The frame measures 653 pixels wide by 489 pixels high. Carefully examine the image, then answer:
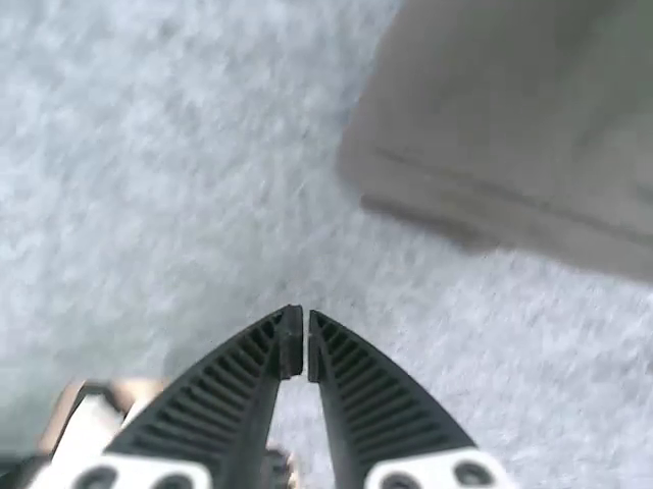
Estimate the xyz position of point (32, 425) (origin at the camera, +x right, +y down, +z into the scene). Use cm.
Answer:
(-17.7, 10.5, 26.7)

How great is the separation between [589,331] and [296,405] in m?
0.167

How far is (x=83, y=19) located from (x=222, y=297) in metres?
0.137

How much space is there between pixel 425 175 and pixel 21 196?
0.186 m

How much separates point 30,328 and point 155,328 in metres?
0.066

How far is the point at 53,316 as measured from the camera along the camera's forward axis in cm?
23.9

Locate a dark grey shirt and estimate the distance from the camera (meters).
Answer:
[520, 132], 0.189 meters

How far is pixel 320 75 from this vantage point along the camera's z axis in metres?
0.198

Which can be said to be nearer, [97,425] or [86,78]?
[86,78]

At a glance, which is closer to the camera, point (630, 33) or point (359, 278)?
point (630, 33)

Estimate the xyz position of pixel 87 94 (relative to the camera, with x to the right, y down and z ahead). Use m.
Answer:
(-0.108, -0.065, 0.199)

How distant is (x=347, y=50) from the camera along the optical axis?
7.66 inches

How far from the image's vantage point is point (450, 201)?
192 mm

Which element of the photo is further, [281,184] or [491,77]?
[281,184]

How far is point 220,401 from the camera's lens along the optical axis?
9.3 cm

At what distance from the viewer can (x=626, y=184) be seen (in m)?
0.188

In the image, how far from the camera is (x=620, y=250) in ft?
0.632

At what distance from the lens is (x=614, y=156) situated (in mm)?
187
